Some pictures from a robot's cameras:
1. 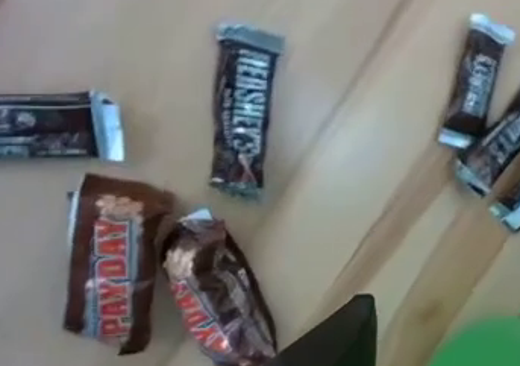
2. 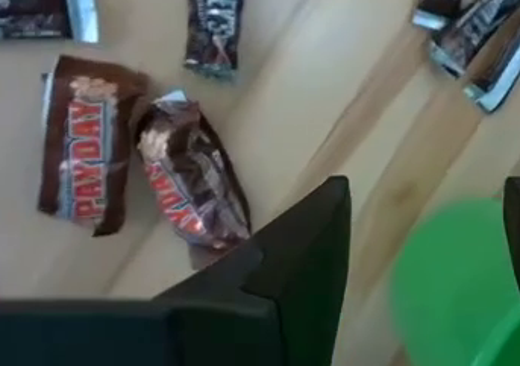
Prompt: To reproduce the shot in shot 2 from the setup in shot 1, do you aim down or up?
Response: Down

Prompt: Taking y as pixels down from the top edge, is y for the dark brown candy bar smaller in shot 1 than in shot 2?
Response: No

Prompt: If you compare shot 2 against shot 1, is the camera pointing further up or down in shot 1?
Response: Up

